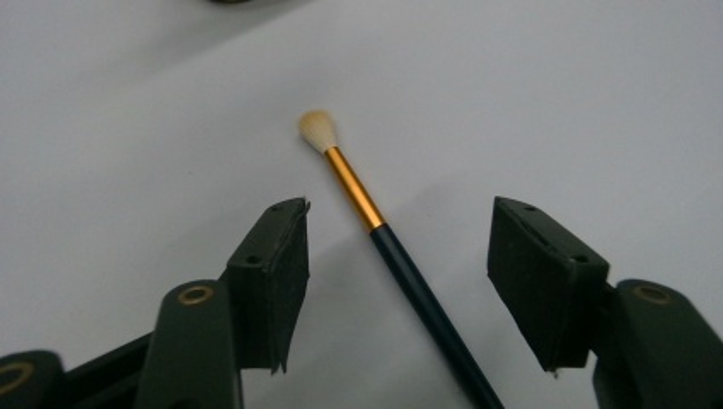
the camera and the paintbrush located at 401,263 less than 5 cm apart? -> no
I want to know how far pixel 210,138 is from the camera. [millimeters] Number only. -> 148
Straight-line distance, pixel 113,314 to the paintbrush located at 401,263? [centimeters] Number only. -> 9.7
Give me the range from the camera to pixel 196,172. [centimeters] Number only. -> 14.2
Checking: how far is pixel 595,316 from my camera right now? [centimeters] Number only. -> 7.0
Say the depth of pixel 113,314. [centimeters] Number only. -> 12.2
